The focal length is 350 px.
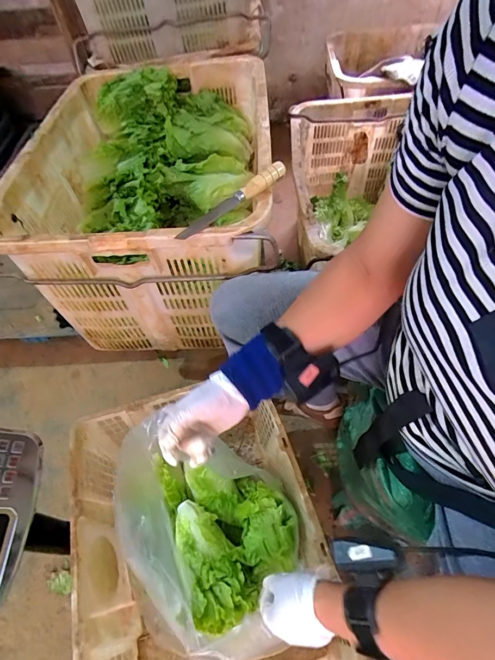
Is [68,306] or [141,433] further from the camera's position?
[68,306]

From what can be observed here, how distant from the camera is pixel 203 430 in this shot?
1.384 feet

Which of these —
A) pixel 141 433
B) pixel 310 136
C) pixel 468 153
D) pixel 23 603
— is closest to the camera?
pixel 468 153

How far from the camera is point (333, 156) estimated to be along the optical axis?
1.19 meters

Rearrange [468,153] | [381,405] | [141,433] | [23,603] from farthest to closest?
1. [23,603]
2. [381,405]
3. [141,433]
4. [468,153]

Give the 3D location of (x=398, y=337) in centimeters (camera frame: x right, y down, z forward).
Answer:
(18.8, 1.1, 44.0)

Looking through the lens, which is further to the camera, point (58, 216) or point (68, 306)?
point (58, 216)

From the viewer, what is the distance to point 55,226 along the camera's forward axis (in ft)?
2.42

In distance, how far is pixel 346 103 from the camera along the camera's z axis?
1090 millimetres

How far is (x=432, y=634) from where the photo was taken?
0.881 ft

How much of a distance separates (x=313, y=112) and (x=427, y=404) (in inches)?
39.47

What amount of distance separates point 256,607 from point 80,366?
0.77 m

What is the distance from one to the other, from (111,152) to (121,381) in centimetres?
56.6

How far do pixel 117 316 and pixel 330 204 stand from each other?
0.70 m

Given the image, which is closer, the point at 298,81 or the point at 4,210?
the point at 4,210

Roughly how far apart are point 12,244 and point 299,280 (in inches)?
16.92

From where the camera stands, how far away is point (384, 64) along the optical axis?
1.13m

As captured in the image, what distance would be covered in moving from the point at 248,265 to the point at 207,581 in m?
0.48

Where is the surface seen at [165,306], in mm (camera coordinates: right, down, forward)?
(-156, -42, 660)

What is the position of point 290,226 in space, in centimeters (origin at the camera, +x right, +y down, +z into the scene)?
(16.3, -39.0, 135.4)

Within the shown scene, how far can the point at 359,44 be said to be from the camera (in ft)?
4.94

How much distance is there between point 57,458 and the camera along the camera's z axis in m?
0.81

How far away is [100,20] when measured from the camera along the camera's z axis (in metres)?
0.85
